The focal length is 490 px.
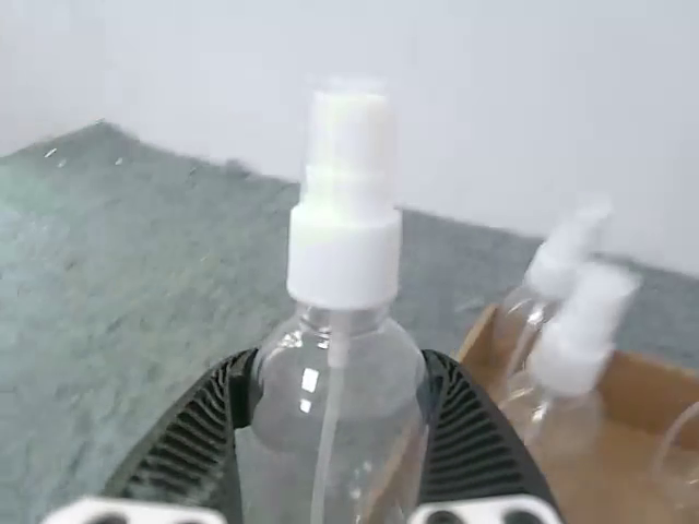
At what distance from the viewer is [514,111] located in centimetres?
45.0

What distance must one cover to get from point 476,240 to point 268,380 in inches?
15.19

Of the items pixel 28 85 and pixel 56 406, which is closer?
pixel 56 406

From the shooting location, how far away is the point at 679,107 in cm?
39.9

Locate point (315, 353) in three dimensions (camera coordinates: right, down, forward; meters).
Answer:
(-0.010, 0.019, 0.106)

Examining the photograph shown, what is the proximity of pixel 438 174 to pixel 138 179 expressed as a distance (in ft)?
1.050

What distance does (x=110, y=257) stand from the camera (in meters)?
0.416

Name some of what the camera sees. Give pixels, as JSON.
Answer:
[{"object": "clear bottle", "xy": [333, 399]}]

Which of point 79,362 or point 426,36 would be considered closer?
point 79,362

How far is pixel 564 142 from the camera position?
44.8cm

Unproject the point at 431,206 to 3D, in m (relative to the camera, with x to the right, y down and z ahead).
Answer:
(0.080, -0.062, 0.545)

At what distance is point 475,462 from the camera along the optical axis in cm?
8.8

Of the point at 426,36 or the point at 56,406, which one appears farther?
the point at 426,36

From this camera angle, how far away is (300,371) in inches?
4.23

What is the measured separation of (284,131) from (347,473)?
1.651ft

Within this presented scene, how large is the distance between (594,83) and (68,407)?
0.458 metres

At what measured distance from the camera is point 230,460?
8.9 cm

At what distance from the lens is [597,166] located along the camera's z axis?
44.8 centimetres
